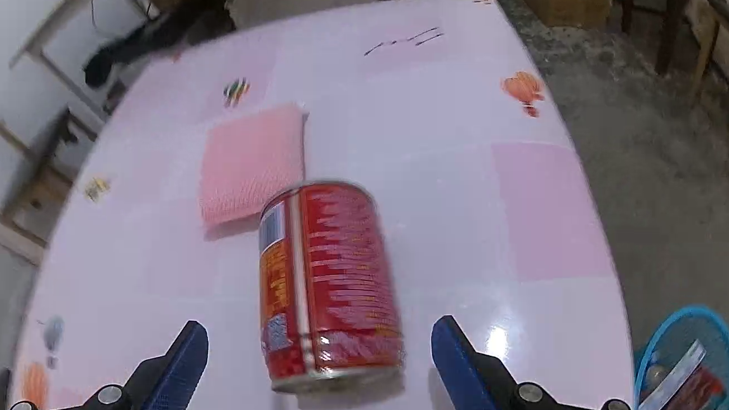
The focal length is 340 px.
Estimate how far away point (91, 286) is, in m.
0.30
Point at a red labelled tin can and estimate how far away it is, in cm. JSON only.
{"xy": [330, 284], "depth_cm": 13.9}
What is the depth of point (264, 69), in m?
0.37
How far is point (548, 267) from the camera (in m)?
0.16
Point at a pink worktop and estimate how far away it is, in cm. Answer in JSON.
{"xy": [517, 214], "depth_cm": 18.3}
